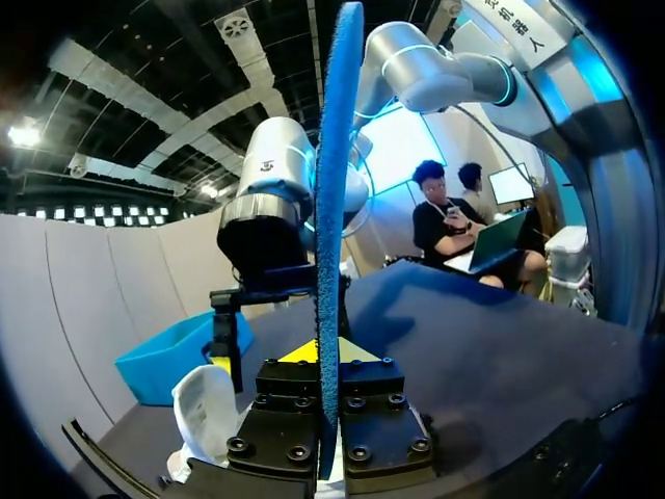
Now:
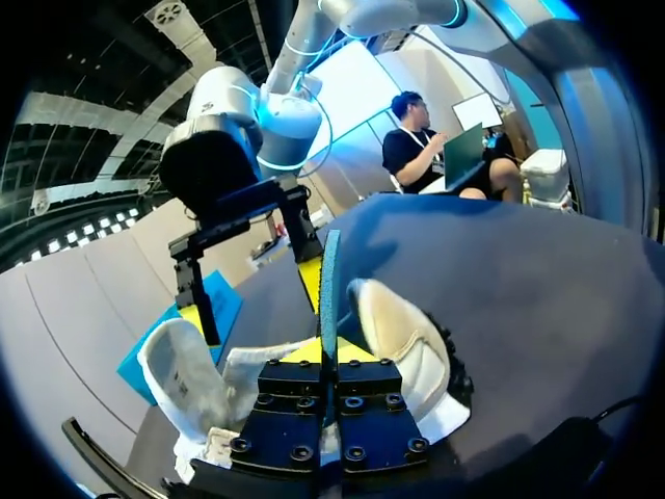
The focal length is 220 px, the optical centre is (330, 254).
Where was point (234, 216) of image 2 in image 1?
[277, 289]
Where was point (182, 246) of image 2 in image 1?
[224, 301]
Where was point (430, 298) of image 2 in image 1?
[432, 383]
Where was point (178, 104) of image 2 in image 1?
[229, 121]
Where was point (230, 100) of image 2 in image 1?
[288, 163]
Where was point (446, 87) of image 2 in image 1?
[485, 156]
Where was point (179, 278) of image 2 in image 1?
[216, 328]
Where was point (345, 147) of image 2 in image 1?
[382, 203]
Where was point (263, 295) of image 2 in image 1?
[276, 338]
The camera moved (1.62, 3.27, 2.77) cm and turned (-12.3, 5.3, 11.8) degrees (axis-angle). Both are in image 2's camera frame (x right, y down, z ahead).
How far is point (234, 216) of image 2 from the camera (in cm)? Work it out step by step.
Same point in image 1: (277, 289)
Lens distortion: too large to triangulate
Depth ≈ 17.0 cm
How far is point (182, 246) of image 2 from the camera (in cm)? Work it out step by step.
Same point in image 1: (224, 301)
Lens distortion: too large to triangulate
Depth ≈ 16.0 cm
